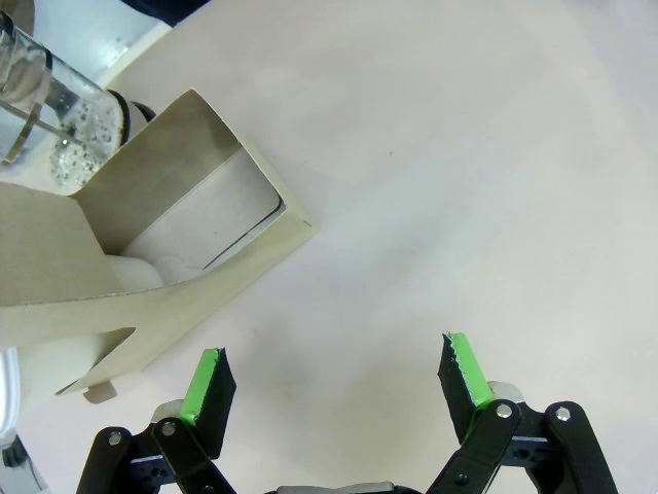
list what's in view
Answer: An open tan carrier, a clear glass container with foamy residue, white rounded items partly hidden by the carrier, and two black gripper fingers with green pads on a pale surface.
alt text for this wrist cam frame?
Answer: A robot gripper's open fingers over a pale tabletop, with an open carrier and a glass vessel at the left.
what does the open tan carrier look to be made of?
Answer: Cardboard
closer to camera: pixel x=28, y=277 or the brown cardboard carrier at x=154, y=241?
Answer: Pixel x=28, y=277
Need to know the nearer one: pixel x=10, y=257 or pixel x=338, y=82.
Answer: Pixel x=10, y=257
For this image, determine the depth of pixel x=354, y=331. (Unit: mm) No need to be exact. Say it as you would aloud.
Answer: Two hundred thirty-six millimetres
Guess how far pixel x=419, y=183 is from the lens. (Unit: mm) No need to be exact. Say it as you would aloud.
Answer: Two hundred thirty-seven millimetres
